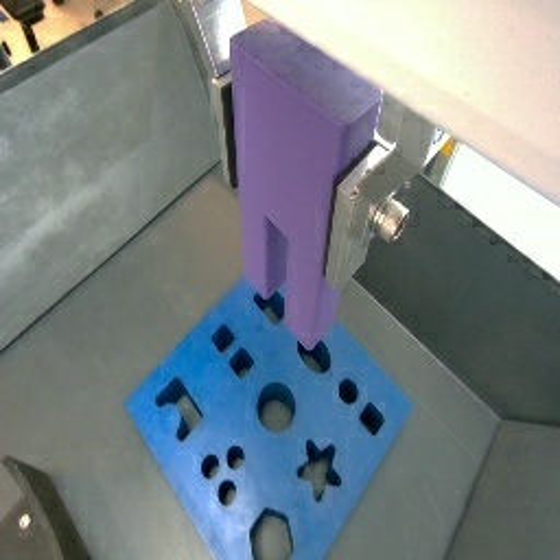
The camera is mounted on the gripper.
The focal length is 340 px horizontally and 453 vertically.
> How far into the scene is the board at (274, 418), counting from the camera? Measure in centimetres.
41 cm
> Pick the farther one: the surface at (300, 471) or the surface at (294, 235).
The surface at (300, 471)
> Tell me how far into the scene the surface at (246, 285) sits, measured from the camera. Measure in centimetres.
44 cm
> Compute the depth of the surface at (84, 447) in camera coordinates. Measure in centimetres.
40 cm
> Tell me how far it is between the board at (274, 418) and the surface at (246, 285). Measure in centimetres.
13 cm
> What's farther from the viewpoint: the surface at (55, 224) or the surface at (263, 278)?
The surface at (55, 224)
